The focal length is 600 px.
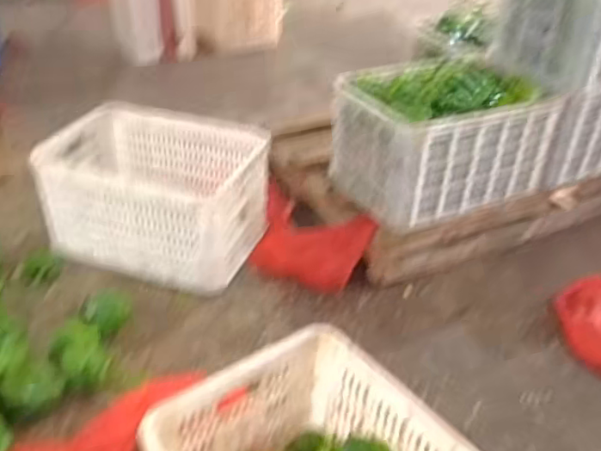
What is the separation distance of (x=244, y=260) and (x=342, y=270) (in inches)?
9.71

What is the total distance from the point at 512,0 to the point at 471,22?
0.251 m

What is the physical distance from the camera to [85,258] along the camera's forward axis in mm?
1475

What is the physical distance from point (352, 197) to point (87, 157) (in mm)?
686

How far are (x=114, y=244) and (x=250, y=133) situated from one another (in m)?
0.455

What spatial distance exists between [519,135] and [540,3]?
1.189 ft

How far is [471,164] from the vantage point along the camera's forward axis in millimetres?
1455

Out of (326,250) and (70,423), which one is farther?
(326,250)

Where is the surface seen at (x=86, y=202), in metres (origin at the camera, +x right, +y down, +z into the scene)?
(-0.504, -0.054, 1.418)

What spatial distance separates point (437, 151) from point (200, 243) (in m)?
0.584

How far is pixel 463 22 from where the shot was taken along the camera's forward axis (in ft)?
6.213

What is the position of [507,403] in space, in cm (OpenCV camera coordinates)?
(42.1, 36.1, 122.4)

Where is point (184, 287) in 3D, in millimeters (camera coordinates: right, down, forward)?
(-277, 149, 1439)

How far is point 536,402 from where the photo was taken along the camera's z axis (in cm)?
120.3

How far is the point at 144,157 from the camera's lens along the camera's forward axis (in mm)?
1667

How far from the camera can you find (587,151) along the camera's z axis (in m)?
1.665

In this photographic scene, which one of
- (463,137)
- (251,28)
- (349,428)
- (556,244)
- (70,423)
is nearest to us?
(349,428)

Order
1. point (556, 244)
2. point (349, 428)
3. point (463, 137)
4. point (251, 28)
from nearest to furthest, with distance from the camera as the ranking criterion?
point (349, 428), point (463, 137), point (556, 244), point (251, 28)

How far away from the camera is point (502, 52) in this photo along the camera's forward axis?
5.359 ft

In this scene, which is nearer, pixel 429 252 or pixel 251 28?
pixel 429 252

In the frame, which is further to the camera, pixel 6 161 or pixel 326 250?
pixel 6 161

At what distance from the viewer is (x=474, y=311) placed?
4.982 feet

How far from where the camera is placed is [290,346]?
951 mm
